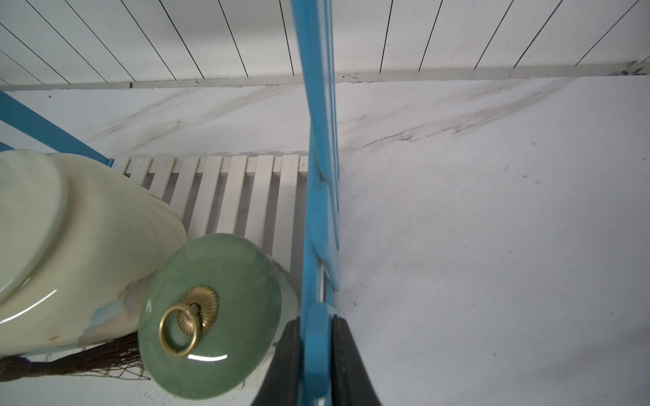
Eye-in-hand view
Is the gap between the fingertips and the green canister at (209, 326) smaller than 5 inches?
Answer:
yep
